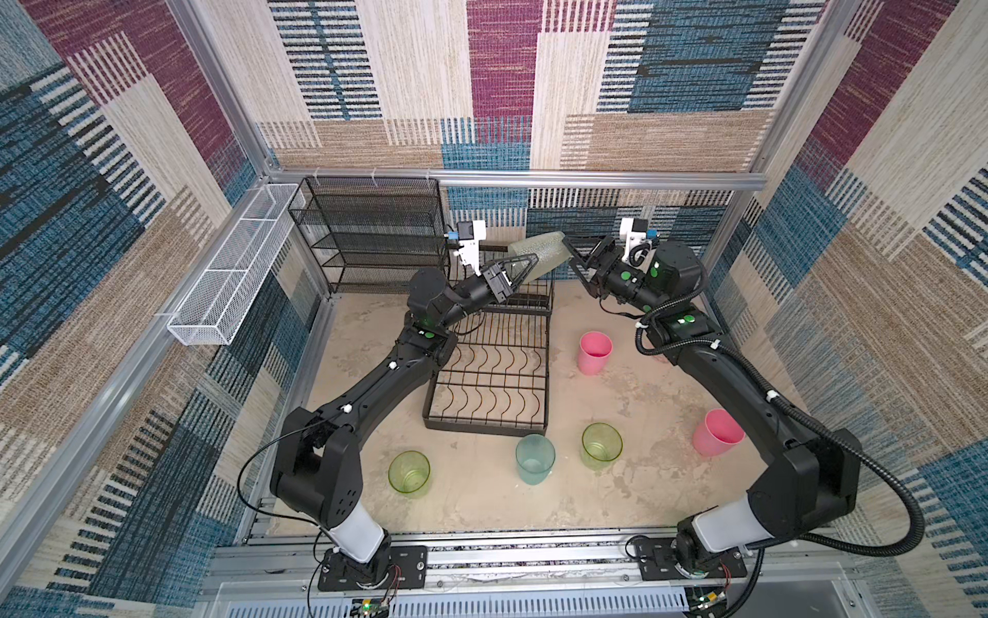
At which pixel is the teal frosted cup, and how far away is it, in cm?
(536, 457), 86.2 cm
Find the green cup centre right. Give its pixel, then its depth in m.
(602, 443), 0.897 m
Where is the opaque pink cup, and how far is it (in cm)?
(593, 354), 94.3 cm
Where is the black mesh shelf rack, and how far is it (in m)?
(370, 234), 1.128 m
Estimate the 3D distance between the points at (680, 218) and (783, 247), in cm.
27.7
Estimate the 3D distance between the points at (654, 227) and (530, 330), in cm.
47.0
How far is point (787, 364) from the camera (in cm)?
90.9
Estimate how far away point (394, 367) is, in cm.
56.1
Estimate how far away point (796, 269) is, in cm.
86.9
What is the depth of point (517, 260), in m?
0.668
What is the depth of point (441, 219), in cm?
101.9
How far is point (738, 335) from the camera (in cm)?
109.4
